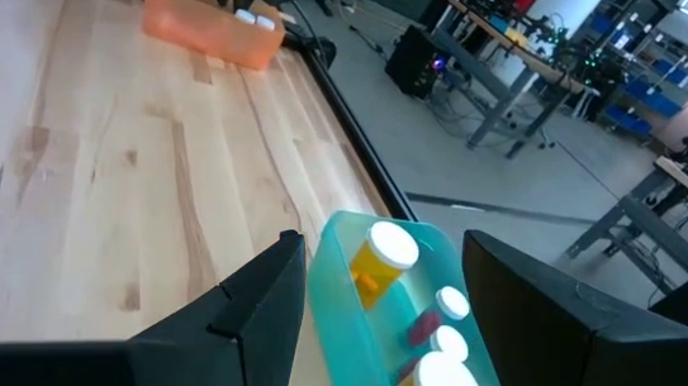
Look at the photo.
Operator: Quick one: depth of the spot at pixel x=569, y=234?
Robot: Its depth is about 115.2 inches.
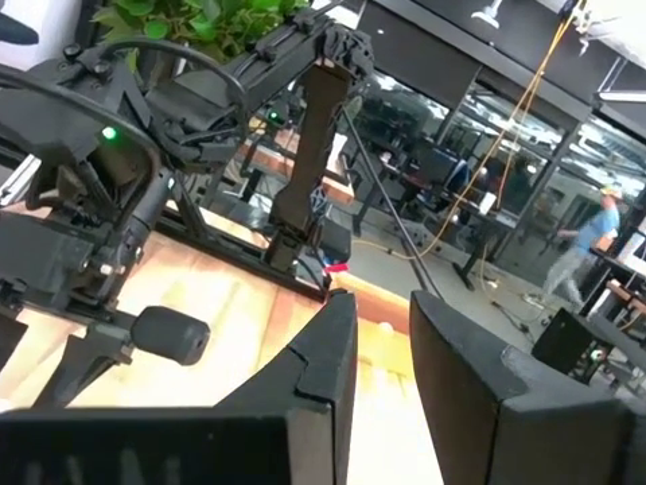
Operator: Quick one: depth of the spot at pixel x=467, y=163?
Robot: Its depth is about 174.3 inches.
